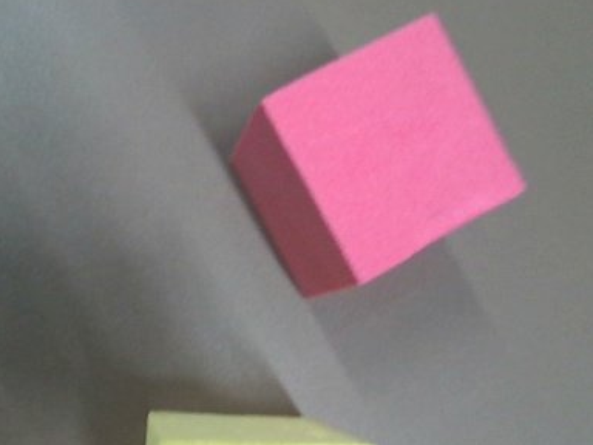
(1) Give me the width of the pinkish-red block seen at [376, 155], please. Answer in cm. Use a full sentence.
Solution: The pinkish-red block seen at [376, 155] measures 7.8 cm across.
